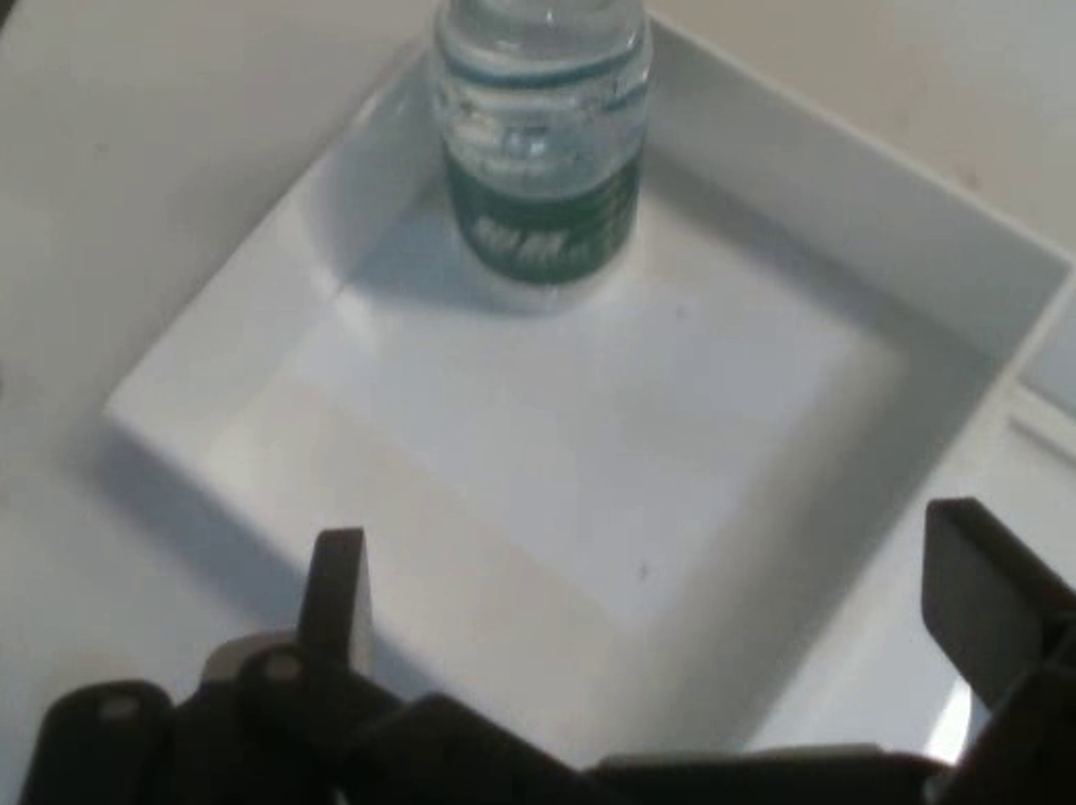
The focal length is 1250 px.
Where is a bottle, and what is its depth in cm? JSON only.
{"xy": [542, 30], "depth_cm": 30.8}
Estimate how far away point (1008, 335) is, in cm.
40.6
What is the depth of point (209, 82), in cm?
48.2
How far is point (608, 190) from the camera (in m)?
0.366
